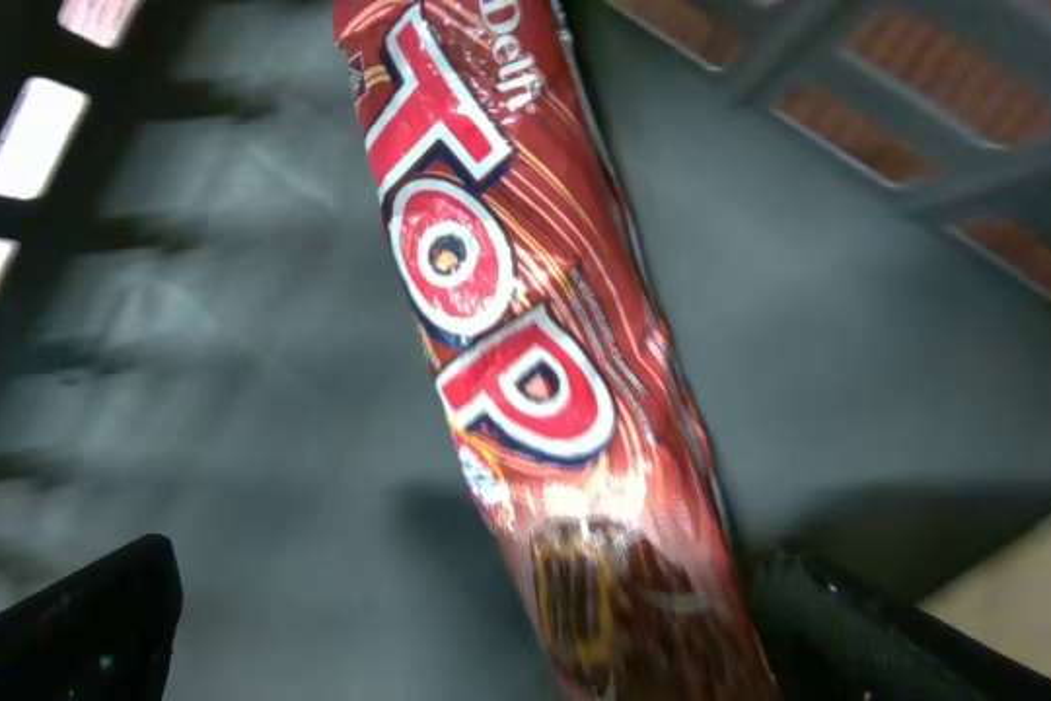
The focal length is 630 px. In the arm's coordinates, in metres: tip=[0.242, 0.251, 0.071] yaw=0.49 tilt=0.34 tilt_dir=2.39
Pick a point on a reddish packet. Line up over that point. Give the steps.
Reddish packet: pixel (577, 427)
Where the gripper would land: (476, 491)
Error right in the image ≈ 0.020 m
Error up in the image ≈ 0.016 m
Image right, in the arm's axes = (cos(yaw), sin(yaw)) = (cos(0.49), sin(0.49)) = (0.882, 0.471)
Image up, in the arm's axes = (-sin(yaw), cos(yaw)) = (-0.471, 0.882)
Move = error right · image right + error up · image up = 0.020 · (0.882, 0.471) + 0.016 · (-0.471, 0.882) = (0.010, 0.024) m
Target = tip + move = (0.242, 0.251) + (0.010, 0.024) = (0.252, 0.275) m
Length of the move = √(0.010² + 0.024²) = 0.026 m
Lined up before the move (within 0.02 m)? 0.026 ≥ 0.02, so no
